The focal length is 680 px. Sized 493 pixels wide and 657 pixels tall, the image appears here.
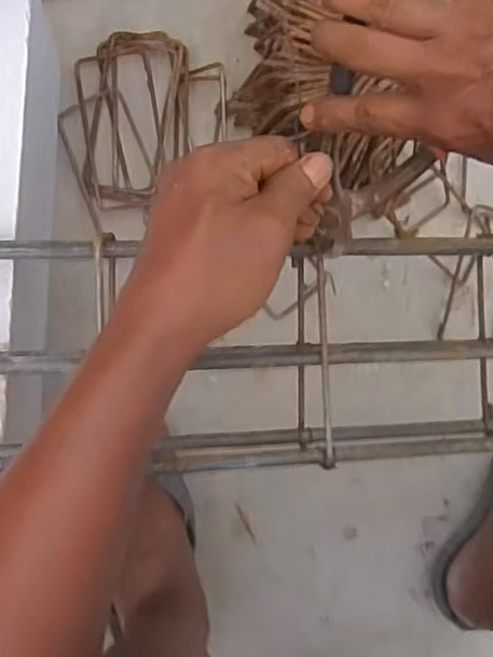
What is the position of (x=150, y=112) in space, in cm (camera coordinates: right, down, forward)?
(-9.3, -20.9, 63.3)

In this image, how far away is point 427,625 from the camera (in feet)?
2.518

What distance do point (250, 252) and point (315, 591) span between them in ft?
1.797

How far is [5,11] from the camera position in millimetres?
431

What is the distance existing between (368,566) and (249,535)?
0.442 ft

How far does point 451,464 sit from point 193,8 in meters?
0.558

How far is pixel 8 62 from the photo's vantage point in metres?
0.435

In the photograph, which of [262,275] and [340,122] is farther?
[340,122]

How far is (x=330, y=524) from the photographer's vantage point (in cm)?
74.1

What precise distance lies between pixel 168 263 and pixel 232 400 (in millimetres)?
416

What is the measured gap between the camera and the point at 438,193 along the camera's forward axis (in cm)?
70.4

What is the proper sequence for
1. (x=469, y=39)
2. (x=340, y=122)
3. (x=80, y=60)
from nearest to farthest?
(x=469, y=39)
(x=340, y=122)
(x=80, y=60)

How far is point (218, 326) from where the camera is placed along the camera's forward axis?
0.988ft

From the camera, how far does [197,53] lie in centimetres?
65.9

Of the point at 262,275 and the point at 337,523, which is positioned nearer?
the point at 262,275

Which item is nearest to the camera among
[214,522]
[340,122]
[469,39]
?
[469,39]

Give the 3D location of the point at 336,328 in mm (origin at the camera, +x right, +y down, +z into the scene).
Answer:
(93, -2, 710)

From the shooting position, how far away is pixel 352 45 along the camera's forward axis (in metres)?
0.306

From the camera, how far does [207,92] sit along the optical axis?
2.191 feet

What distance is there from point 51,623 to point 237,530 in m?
0.468

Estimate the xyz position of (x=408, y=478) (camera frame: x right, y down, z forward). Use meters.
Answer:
(0.175, 0.159, 0.759)

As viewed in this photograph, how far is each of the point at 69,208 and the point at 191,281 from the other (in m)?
0.405

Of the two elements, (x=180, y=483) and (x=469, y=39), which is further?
(x=180, y=483)
